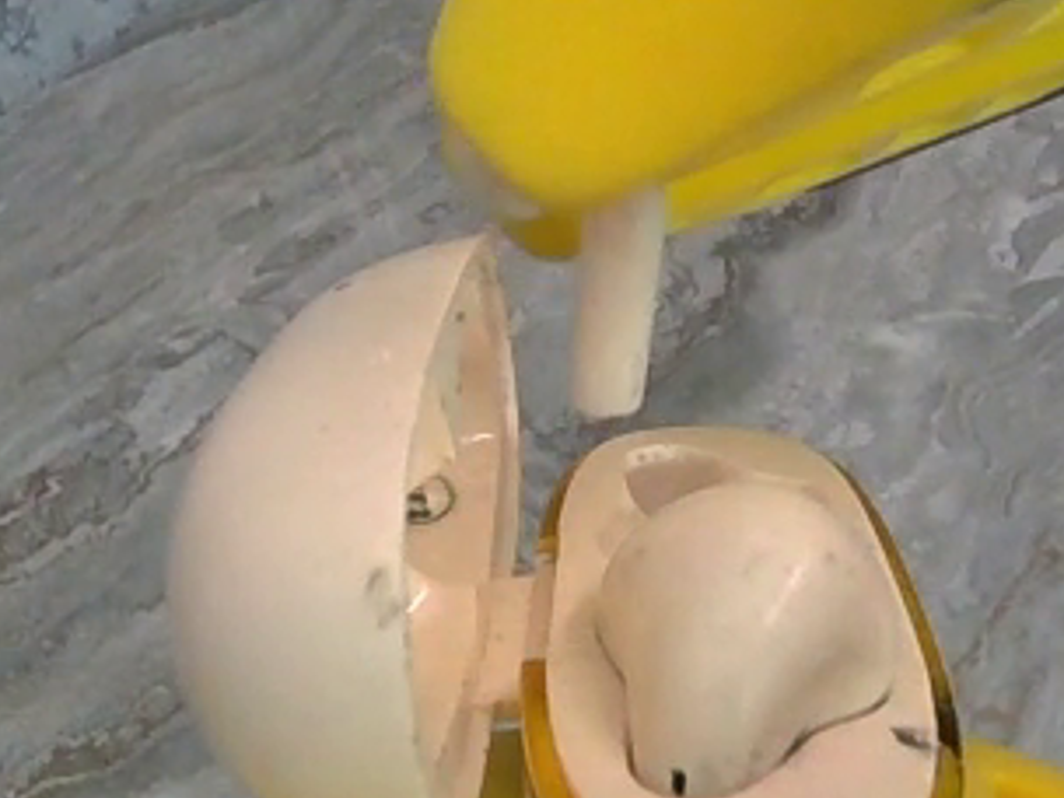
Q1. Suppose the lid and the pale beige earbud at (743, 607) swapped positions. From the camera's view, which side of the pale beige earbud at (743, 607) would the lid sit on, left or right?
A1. right

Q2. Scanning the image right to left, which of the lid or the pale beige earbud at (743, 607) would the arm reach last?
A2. the lid

